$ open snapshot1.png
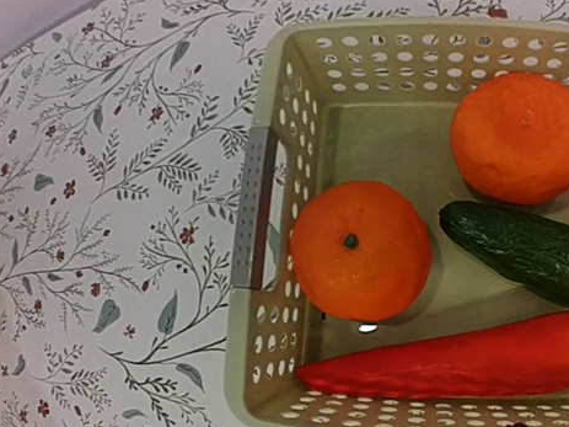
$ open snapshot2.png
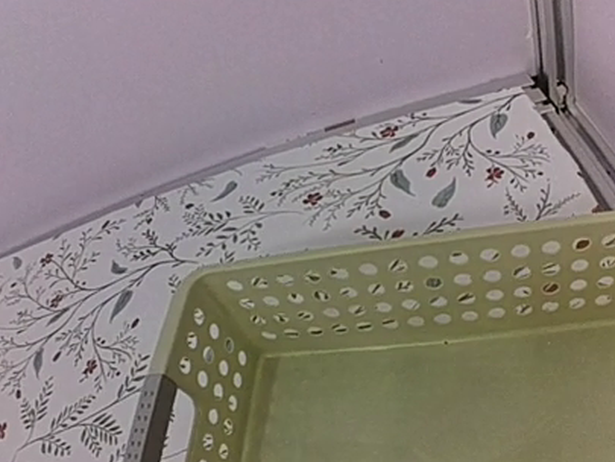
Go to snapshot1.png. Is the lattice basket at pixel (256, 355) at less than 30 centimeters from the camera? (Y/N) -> Y
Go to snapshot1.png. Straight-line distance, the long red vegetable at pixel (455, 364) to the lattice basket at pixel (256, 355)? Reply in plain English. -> The vector from the long red vegetable at pixel (455, 364) to the lattice basket at pixel (256, 355) has a length of 10.1 centimeters.
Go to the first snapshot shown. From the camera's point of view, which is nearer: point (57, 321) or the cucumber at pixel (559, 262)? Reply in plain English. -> Of point (57, 321) and the cucumber at pixel (559, 262), the one in front from the camera's view is the cucumber at pixel (559, 262).
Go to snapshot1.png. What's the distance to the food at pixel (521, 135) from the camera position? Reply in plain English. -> The distance between the camera and the food at pixel (521, 135) comes out to 19.1 centimeters.
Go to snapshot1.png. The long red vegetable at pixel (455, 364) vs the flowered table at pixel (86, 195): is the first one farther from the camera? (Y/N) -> N
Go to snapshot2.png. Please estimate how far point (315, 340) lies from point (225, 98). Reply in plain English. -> A string stretched from point (315, 340) to point (225, 98) would measure 26.9 centimeters.
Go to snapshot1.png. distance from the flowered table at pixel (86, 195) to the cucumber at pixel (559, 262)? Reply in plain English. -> The cucumber at pixel (559, 262) lies at a distance from the flowered table at pixel (86, 195) of about 35.8 centimeters.
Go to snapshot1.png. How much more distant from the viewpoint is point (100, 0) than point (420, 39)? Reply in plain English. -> Compared with point (420, 39), point (100, 0) is farther from the lens by 20.9 centimeters.
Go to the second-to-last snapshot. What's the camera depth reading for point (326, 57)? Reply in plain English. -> Looking through the camera, point (326, 57) is about 23.7 centimeters away.
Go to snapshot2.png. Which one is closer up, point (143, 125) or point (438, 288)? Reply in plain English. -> From the camera's viewpoint, the closer of point (143, 125) and point (438, 288) is point (438, 288).
